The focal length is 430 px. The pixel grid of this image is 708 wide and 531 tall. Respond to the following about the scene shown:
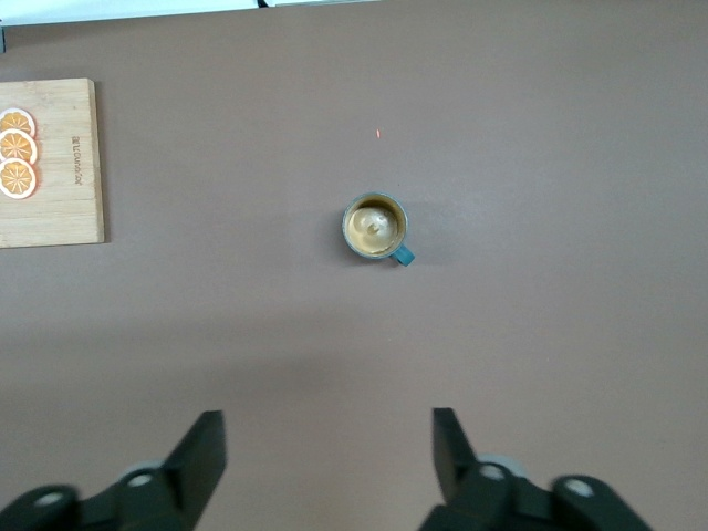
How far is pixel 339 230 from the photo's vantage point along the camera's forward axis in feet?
2.051

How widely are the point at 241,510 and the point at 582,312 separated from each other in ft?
1.920

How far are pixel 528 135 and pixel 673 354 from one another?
383mm

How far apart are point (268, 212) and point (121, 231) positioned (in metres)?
0.222

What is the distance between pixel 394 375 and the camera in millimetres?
628

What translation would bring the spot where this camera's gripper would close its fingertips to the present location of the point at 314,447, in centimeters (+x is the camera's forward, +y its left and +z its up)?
(47.0, 5.2, -20.8)

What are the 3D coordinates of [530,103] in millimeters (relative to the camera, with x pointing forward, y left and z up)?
(613, -250, 236)

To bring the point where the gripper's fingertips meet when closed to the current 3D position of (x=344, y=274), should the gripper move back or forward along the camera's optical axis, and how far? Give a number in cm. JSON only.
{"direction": "forward", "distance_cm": 46.3}

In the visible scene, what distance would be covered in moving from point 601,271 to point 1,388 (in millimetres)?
911

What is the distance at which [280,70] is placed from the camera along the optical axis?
0.621 meters

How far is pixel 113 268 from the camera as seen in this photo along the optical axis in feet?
2.079

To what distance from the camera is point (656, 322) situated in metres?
0.618

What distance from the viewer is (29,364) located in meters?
0.641

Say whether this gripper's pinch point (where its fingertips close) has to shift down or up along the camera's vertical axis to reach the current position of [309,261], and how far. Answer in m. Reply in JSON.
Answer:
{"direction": "up", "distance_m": 0.068}

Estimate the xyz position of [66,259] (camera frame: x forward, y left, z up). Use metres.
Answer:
(0.635, 0.434, 0.012)

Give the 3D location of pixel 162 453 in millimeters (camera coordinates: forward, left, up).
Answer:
(639, 293, -280)

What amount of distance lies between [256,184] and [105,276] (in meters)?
0.264

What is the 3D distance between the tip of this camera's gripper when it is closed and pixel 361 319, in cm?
46.4

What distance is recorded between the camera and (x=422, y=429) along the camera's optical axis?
63.0 cm

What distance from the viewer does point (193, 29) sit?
2.043ft

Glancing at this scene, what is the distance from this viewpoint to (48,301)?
0.637m

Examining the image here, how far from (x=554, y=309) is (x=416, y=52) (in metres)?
0.423
